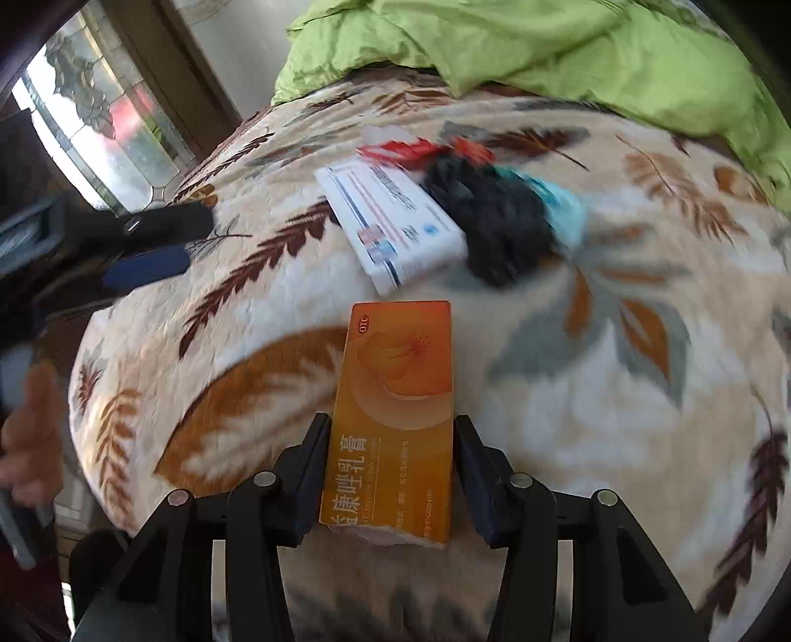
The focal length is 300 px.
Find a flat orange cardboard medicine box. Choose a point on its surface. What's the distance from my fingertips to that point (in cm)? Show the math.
Where the fingertips would meet: pixel (392, 424), depth ≈ 12.9 cm
Flat orange cardboard medicine box: pixel (396, 420), depth ≈ 10.8 cm
Forward = object depth - fingertip depth = 10.8 - 12.9 = -2.1 cm
Right of the fingertips ≈ 0.1 cm
Down from the fingertips ≈ -0.8 cm
Total distance = sqrt(forward^2 + right^2 + down^2) = sqrt((-2.1)^2 + 0.1^2 + (-0.8)^2) = 2.2 cm
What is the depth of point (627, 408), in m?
0.107
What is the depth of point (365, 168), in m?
0.174
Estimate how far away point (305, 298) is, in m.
0.186
